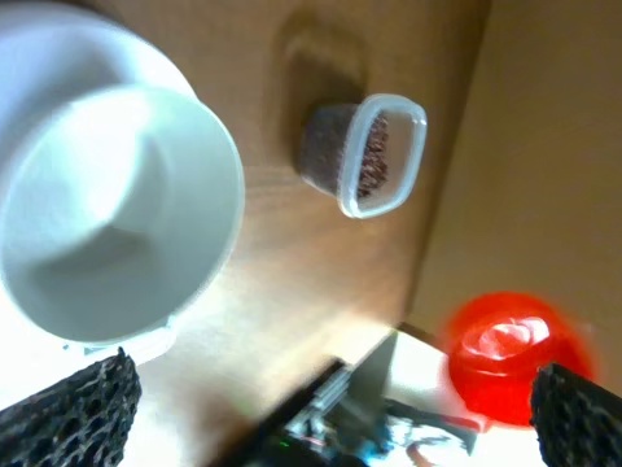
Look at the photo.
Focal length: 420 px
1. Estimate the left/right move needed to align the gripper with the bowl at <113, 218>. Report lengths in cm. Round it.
Left 12 cm
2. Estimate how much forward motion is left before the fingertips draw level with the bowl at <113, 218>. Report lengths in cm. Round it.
13 cm
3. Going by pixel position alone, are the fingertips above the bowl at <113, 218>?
No
